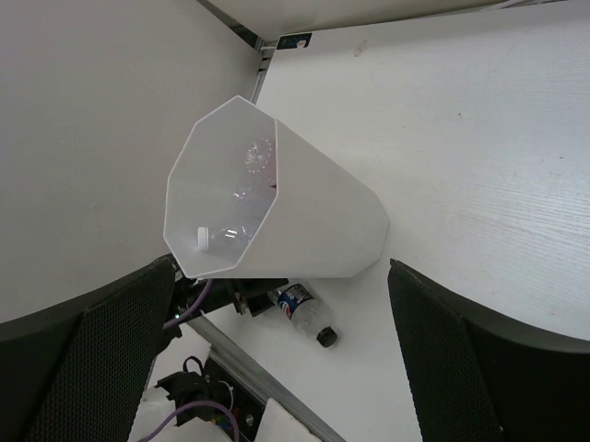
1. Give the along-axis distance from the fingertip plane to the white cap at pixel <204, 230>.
22.1 centimetres.
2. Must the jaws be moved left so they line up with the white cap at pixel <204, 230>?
Yes.
